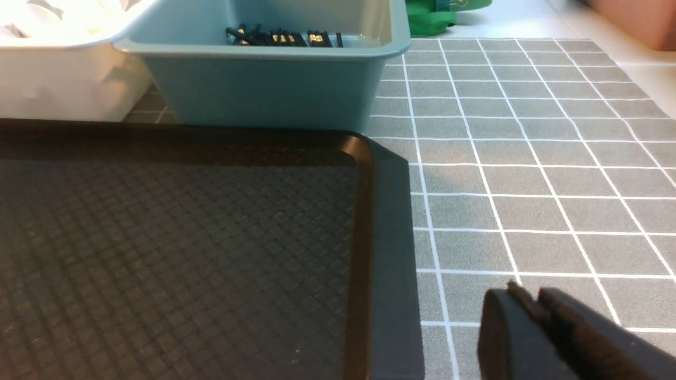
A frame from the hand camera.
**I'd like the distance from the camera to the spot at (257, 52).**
35.1 centimetres

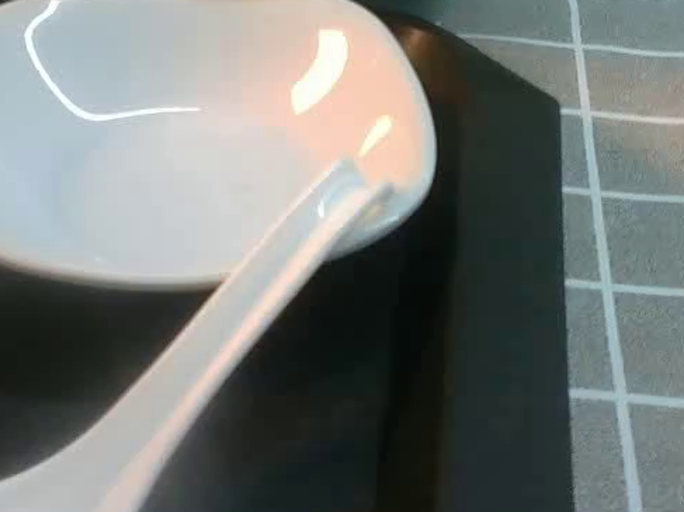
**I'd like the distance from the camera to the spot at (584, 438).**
29.7 centimetres

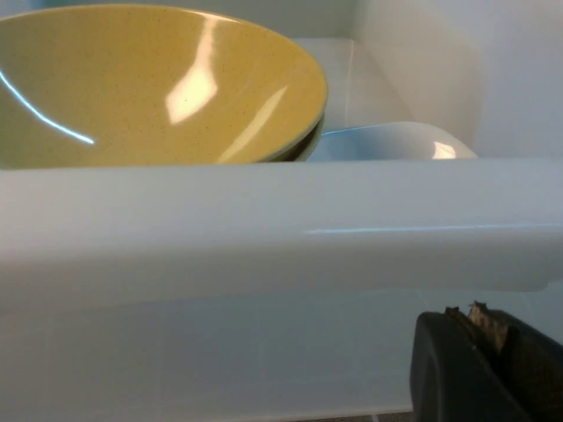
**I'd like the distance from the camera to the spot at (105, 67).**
38.3 centimetres

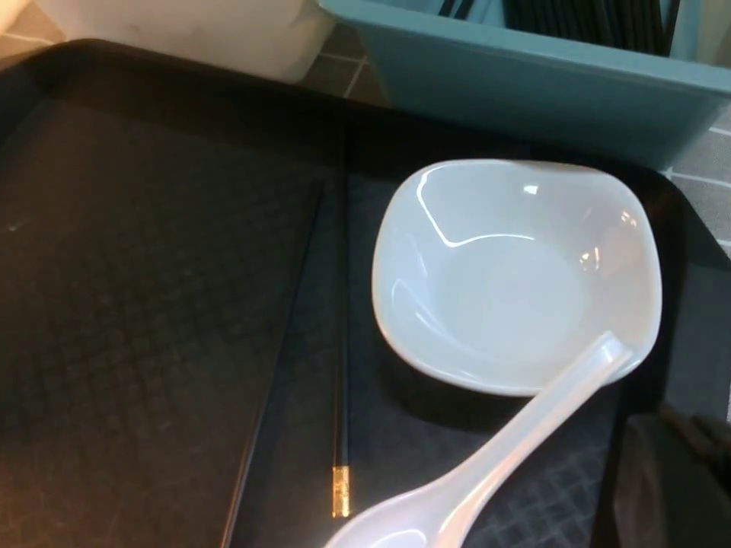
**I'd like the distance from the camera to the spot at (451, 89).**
36.1 centimetres

